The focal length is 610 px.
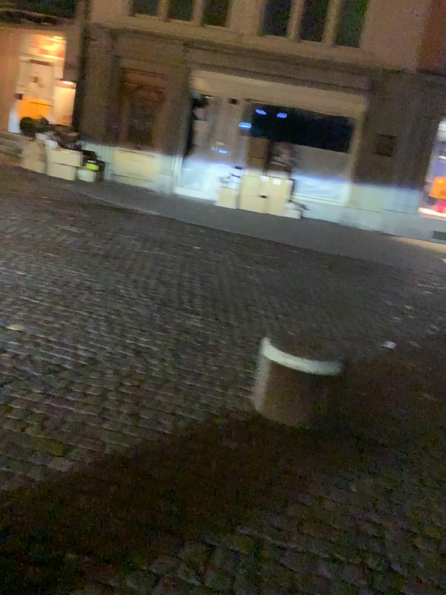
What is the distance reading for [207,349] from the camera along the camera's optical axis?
14.0ft

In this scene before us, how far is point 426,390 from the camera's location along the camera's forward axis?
165 inches

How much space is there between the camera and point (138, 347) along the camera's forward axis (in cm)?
408

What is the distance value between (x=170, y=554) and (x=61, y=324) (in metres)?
2.42

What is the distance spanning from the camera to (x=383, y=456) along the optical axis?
121 inches

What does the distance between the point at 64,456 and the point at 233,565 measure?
35.4 inches

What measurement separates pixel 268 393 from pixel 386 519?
3.22 ft

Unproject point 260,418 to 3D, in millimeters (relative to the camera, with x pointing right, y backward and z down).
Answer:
(197, -3283, 651)

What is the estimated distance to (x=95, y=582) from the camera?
75.3 inches

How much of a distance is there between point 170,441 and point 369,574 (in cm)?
109

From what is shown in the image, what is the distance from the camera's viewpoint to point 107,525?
2193 millimetres

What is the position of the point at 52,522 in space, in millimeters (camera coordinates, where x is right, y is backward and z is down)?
(-593, -2162, 785)

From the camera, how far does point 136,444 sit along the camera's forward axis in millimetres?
2804

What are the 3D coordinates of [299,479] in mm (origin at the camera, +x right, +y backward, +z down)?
(342, -2726, 807)

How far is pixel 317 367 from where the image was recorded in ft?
10.4

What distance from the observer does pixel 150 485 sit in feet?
8.18
